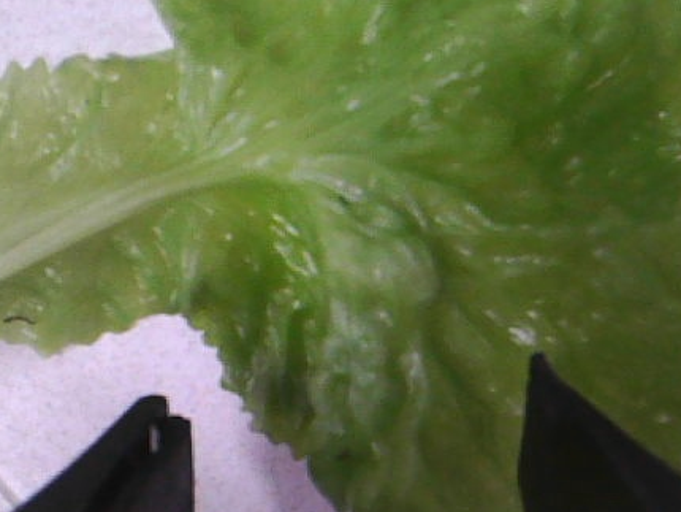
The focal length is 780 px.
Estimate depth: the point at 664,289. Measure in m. approx. 0.123 metres
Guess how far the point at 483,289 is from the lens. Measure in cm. approx. 12.7 centimetres
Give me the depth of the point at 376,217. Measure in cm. approx. 12.6 centimetres
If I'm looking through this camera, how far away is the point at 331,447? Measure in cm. approx. 12.7 centimetres
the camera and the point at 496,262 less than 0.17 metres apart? yes
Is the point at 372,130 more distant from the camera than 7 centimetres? yes
